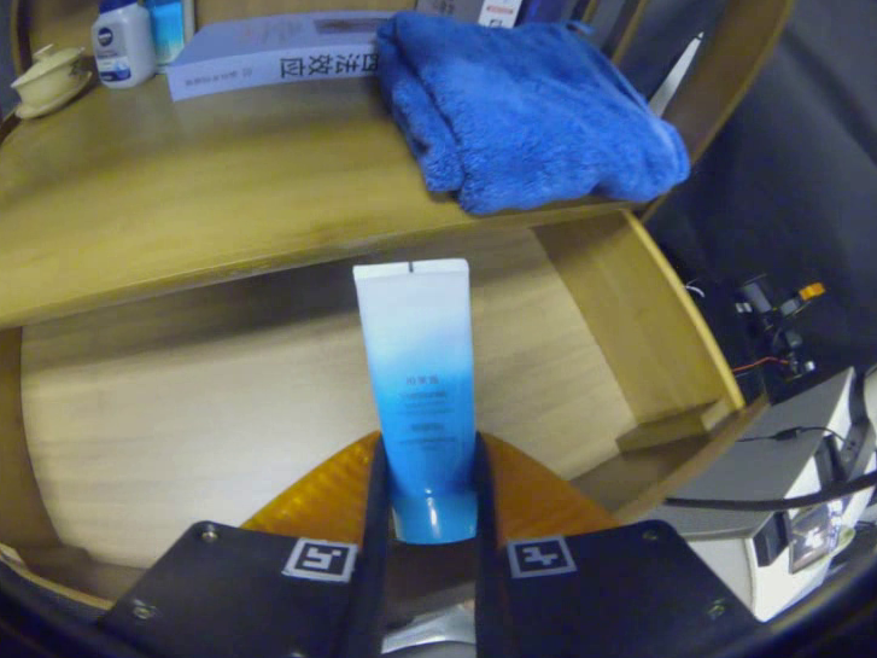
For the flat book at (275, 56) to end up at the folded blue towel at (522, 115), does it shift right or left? Right.
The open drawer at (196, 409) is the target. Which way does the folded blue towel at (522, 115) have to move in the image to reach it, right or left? Left.
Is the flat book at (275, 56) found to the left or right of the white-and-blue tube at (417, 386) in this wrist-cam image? Left.
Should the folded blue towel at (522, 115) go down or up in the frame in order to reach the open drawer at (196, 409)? Down.
